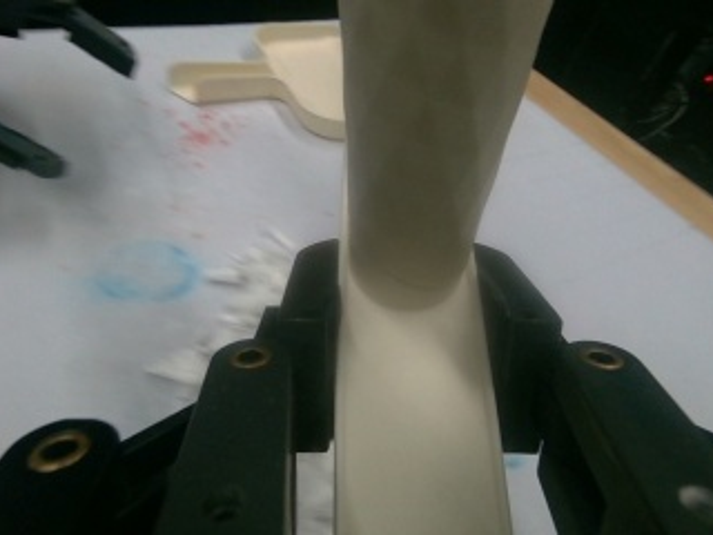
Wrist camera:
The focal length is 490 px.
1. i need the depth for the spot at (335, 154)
0.366 metres
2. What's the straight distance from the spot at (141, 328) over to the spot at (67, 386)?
0.040 metres
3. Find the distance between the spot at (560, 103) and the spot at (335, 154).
0.294 metres
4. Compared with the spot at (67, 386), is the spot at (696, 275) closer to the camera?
no
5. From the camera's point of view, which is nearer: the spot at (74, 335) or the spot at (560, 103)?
the spot at (74, 335)
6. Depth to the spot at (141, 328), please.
0.239 metres
